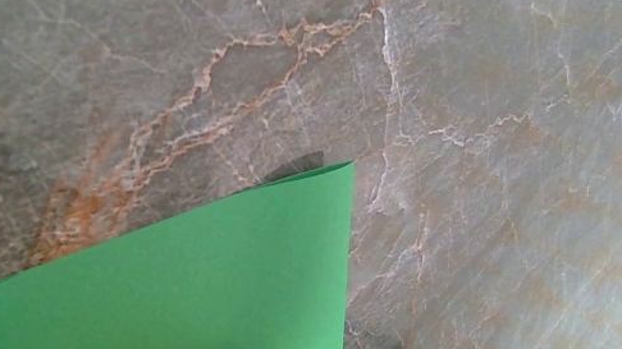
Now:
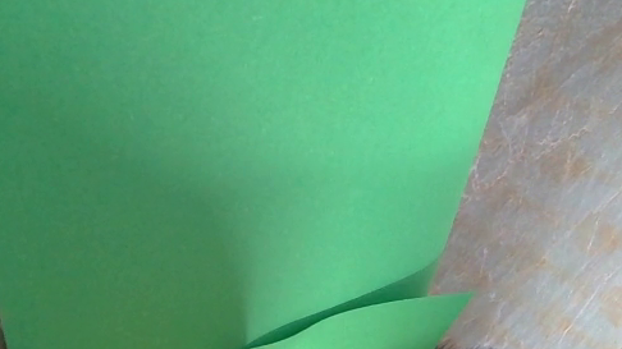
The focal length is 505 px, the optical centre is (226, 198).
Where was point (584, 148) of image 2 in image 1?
[493, 329]
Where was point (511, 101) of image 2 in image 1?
out of view
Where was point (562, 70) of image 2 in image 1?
[433, 309]
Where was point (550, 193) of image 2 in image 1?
out of view
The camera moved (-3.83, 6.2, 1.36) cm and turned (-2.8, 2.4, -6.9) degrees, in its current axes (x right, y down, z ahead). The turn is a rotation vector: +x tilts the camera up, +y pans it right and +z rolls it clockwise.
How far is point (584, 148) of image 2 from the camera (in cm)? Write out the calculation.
Same point in image 1: (493, 329)
Lens distortion: small
Corrected for the turn = (493, 329) rotated by (2.8, -2.4, 6.9) degrees = (448, 329)
Parallax in y = 329 - 148 = 181 px
Pixels from centre = 329 - 198 = 131 px
Depth = (focal length * move down - pixels from centre * move ahead) / parallax = (505 * 6.2 - 131 * 1.36) / 181 = (3131 - 178.16) / 181 = 2952.84 / 181 = 16.3 cm
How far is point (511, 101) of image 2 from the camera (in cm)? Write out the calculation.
Same point in image 1: out of view, so can't triangulate
Depth ~ 11.6 cm
